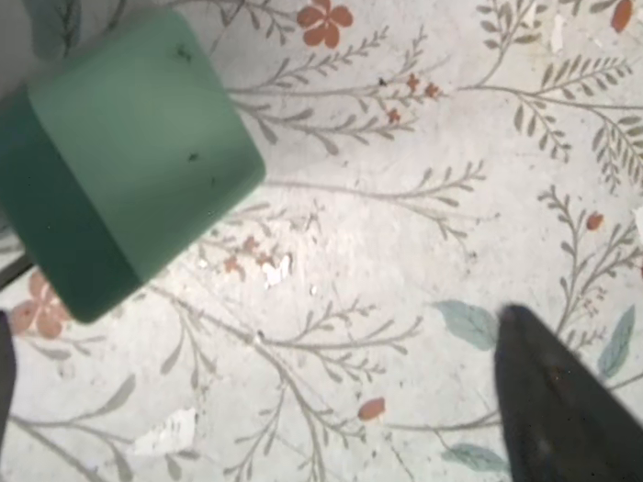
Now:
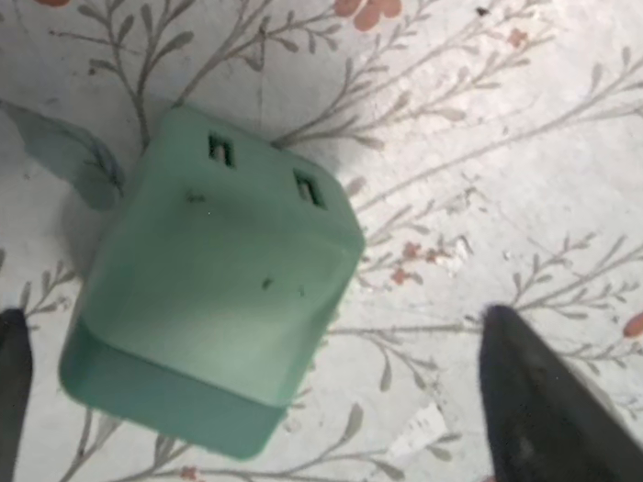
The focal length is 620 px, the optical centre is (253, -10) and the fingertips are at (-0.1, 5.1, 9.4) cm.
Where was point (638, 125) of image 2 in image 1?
[435, 232]
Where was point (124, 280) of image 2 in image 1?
[89, 79]
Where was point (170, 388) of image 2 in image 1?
[60, 204]
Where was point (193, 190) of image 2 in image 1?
[184, 48]
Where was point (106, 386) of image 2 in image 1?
[6, 166]
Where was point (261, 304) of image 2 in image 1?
[177, 171]
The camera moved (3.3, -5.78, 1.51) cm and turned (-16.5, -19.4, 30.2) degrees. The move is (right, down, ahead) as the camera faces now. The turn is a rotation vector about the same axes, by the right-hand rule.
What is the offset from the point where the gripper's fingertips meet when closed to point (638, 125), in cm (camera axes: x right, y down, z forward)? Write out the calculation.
In image 1: (435, 232)
Lens distortion: small
Without the rotation = (435, 232) rotated by (16.5, 19.4, -30.2) degrees = (746, -123)
Parallax in y = -123 - 125 = -248 px
Pixels from centre = -123 - (-10) = -113 px
Depth = (focal length * move down - pixels from centre * move ahead) / parallax = (620 * (-5.78) - (-113) * 1.51) / (-248) = (-3583.6 - (-170.63)) / (-248) = -3412.97 / (-248) = 13.8 cm
Right of the camera: about 8.6 cm
Down from the camera: about 2.8 cm
From the fingertips = (right, down, depth) - fingertips = (8.6, 2.8, 13.8) - (-0.1, 5.1, 9.4) = (8.7, -2.3, 4.4) cm
Would closing now pinch that exact spot? no
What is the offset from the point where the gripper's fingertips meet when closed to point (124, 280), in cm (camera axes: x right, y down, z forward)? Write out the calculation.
In image 1: (89, 79)
Lens distortion: small
Without the rotation = (89, 79) rotated by (16.5, 19.4, -30.2) degrees = (314, -80)
Parallax in y = -80 - 280 = -360 px
Pixels from centre = -80 - (-10) = -70 px
Depth = (focal length * move down - pixels from centre * move ahead) / parallax = (620 * (-5.78) - (-70) * 1.51) / (-360) = (-3583.6 - (-105.7)) / (-360) = -3477.9 / (-360) = 9.7 cm
Right of the camera: about -2.0 cm
Down from the camera: about 4.2 cm
From the fingertips = (right, down, depth) - fingertips = (-2.0, 4.2, 9.7) - (-0.1, 5.1, 9.4) = (-1.9, -0.9, 0.3) cm
Would closing now pinch that exact spot? maybe
